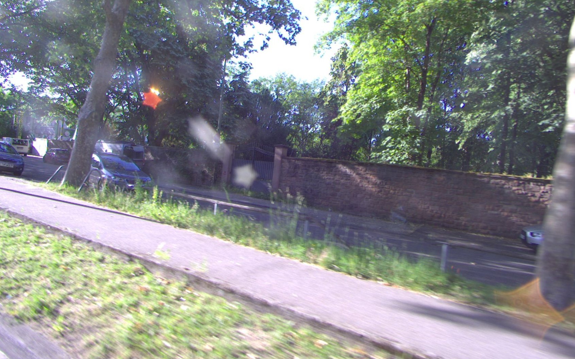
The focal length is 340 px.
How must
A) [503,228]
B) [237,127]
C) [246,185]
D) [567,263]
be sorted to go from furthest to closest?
[237,127], [246,185], [503,228], [567,263]

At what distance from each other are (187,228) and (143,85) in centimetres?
3002

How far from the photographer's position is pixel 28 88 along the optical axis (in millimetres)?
35051

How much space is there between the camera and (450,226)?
49.1ft

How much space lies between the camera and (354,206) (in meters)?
17.2

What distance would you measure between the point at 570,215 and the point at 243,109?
27432 mm

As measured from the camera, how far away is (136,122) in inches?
1259

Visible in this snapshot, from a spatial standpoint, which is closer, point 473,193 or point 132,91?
point 473,193

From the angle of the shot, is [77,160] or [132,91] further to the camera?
[132,91]

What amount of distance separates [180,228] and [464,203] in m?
12.6

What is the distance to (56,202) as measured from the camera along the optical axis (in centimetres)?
831

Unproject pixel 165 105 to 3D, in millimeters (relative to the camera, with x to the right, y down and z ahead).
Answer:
(-11065, -6512, 30516)

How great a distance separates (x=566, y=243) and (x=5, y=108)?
71.1 metres

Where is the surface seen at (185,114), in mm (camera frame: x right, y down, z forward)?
(-8963, -5514, 29599)

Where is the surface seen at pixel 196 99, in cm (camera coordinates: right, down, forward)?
(-882, -747, 3254)

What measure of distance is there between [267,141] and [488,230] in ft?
72.4

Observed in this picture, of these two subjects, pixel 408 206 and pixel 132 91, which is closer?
pixel 408 206

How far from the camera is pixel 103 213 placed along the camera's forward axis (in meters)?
7.51

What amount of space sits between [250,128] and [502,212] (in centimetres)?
2323

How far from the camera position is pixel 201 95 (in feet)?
94.4

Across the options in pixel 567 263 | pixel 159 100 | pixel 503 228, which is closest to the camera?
pixel 567 263

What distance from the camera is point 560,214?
441 centimetres

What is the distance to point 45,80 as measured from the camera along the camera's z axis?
108 ft
